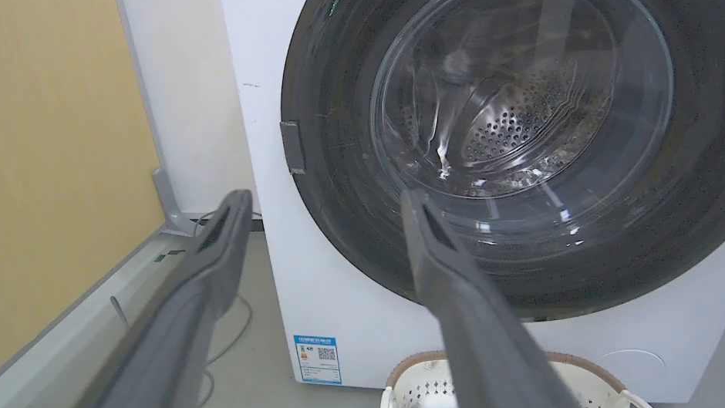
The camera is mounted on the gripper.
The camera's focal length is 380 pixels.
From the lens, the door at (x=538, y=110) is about 18.2 inches away.
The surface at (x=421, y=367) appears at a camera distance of 21.4 inches.
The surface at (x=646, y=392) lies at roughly 22.8 inches from the camera.
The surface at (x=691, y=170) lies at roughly 15.4 inches from the camera.
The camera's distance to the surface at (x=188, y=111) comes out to 40.2 inches.
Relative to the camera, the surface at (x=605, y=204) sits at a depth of 17.8 inches.
